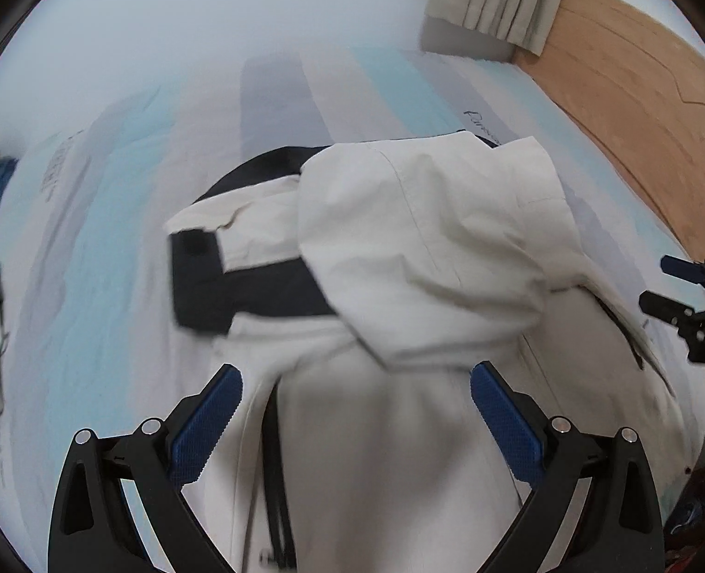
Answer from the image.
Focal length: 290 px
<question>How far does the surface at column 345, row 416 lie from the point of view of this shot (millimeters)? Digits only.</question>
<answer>200</answer>
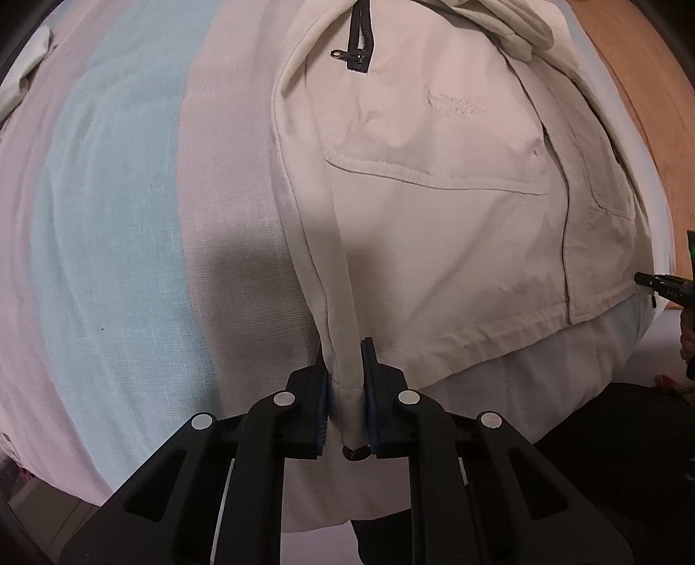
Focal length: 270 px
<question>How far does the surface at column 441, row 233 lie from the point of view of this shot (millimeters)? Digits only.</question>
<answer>169</answer>
